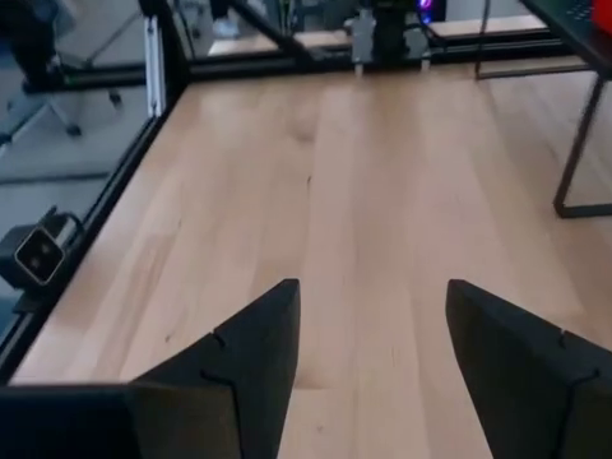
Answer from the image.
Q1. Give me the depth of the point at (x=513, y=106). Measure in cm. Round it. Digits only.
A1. 54

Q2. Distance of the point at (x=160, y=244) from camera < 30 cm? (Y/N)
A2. N.

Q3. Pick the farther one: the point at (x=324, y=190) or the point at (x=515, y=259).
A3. point at (x=324, y=190)

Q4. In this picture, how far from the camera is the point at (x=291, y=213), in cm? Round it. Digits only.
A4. 45

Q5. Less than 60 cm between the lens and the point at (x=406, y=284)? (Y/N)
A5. Y.

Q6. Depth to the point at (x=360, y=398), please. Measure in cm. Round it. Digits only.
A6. 30

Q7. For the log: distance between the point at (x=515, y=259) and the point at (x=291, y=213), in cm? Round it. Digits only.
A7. 23

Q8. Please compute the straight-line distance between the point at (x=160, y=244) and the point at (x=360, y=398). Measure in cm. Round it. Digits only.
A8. 27

